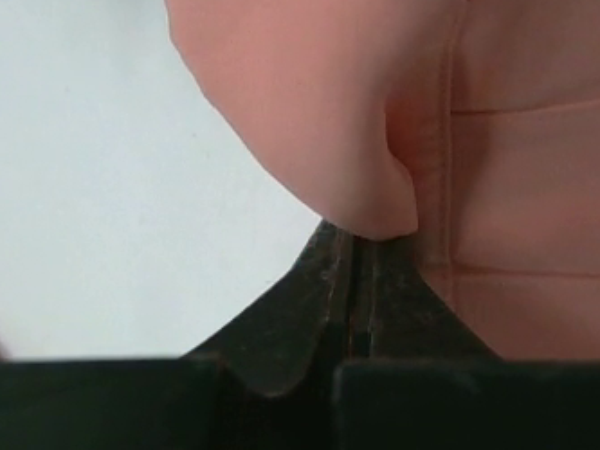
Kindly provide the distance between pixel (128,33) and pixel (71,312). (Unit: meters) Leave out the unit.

0.165

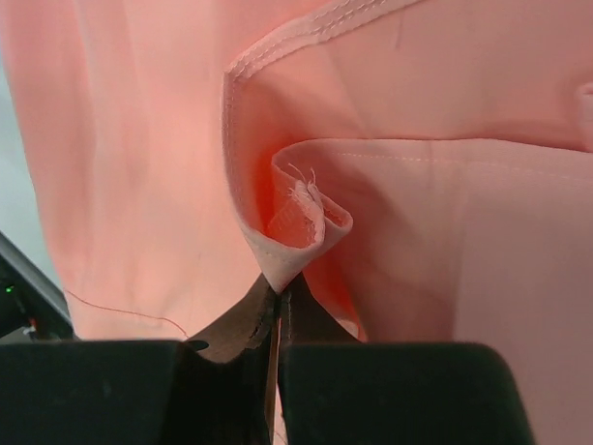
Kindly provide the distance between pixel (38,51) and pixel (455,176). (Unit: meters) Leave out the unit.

0.240

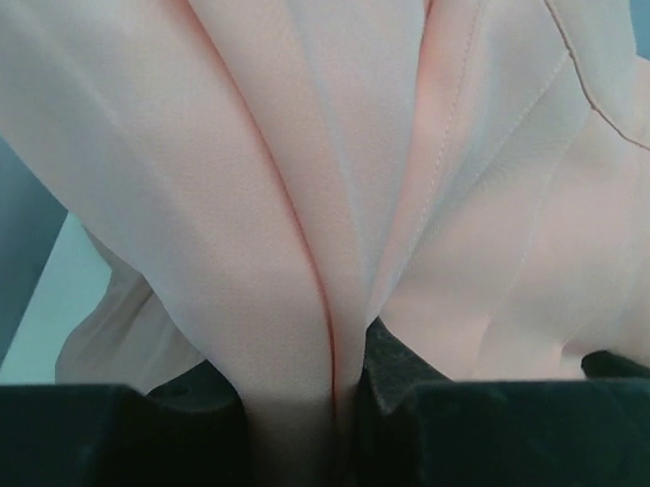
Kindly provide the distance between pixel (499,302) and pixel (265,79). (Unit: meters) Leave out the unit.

0.142

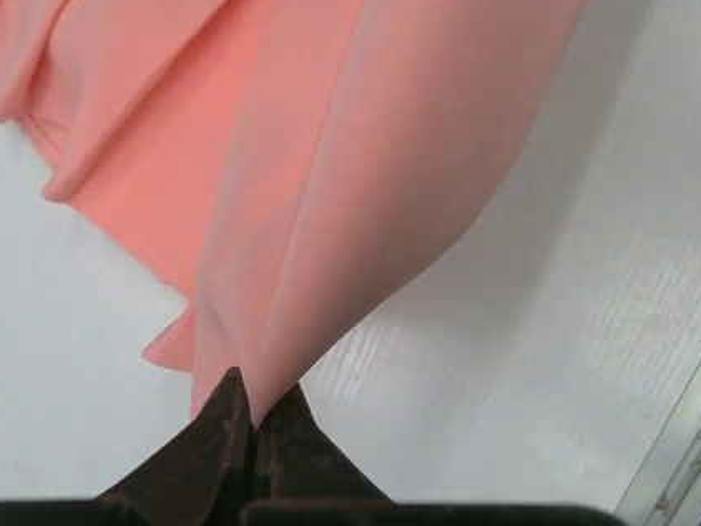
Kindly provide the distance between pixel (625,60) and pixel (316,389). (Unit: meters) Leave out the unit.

0.187

